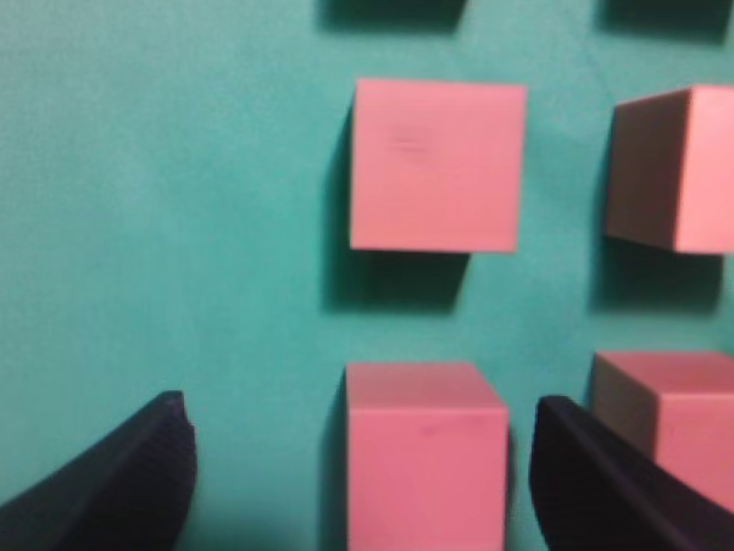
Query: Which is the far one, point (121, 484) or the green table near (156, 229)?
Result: The green table near (156, 229)
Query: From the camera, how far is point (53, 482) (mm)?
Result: 83 millimeters
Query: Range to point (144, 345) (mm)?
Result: 139 millimeters
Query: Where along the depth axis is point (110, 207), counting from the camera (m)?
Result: 0.134 meters
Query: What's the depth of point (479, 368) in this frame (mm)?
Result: 143 millimeters
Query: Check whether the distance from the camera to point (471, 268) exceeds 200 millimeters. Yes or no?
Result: No
